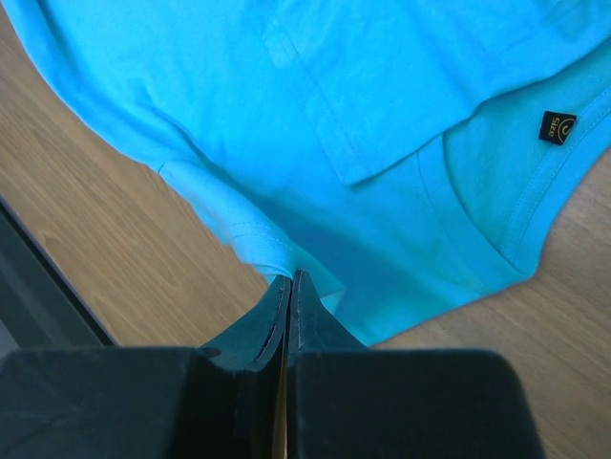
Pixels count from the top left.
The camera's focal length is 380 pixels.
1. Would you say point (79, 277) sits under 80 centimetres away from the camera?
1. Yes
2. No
1
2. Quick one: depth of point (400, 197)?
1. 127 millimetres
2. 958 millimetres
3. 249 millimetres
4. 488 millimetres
3
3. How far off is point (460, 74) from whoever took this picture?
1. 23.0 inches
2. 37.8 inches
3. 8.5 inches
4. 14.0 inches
3
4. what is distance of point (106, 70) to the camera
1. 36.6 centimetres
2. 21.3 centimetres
1
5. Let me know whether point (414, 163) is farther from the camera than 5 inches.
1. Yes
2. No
1
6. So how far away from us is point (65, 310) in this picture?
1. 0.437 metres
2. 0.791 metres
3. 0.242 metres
1
